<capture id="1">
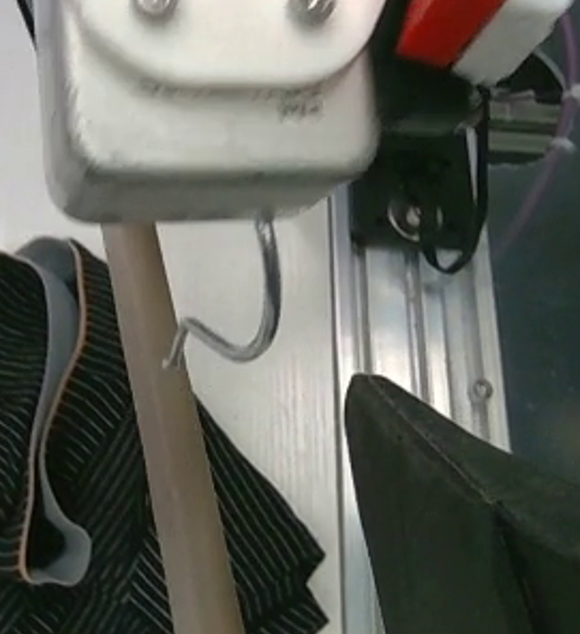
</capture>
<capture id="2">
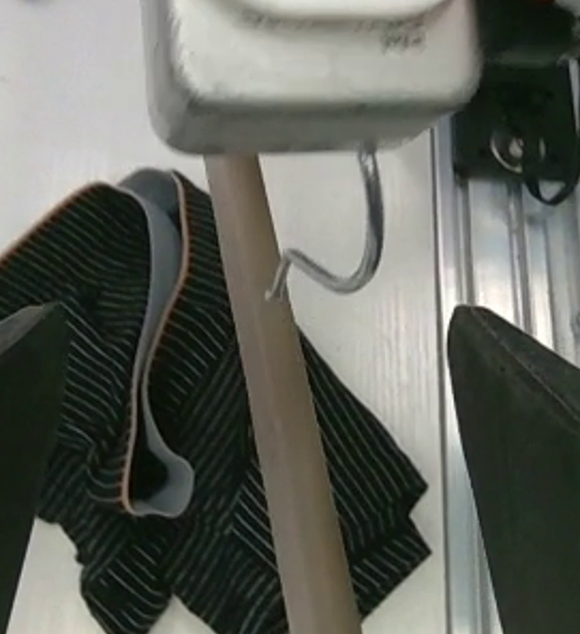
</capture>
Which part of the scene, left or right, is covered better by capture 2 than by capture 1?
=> left
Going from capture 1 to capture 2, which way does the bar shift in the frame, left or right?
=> right
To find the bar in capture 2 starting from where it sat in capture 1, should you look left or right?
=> right
